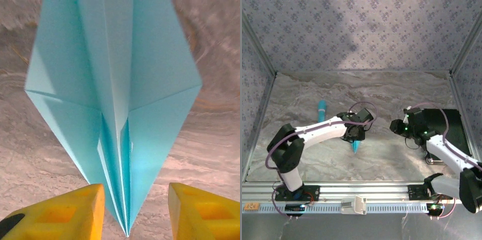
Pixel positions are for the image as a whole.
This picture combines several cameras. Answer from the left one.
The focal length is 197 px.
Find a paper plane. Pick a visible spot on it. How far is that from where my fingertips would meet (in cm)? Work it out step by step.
Where the fingertips would meet: at (135, 194), depth ≈ 9.3 cm
Paper plane: at (115, 90), depth ≈ 11.0 cm
Ahead = object depth - fingertip depth = 11.0 - 9.3 = 1.7 cm
Right of the fingertips ≈ -1.1 cm
Down from the fingertips ≈ -5.2 cm
Total distance = √(ahead² + right² + down²) = √(1.7² + (-1.1)² + (-5.2)²) = 5.6 cm
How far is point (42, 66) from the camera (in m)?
0.107
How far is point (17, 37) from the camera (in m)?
0.138
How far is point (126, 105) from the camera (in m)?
0.122
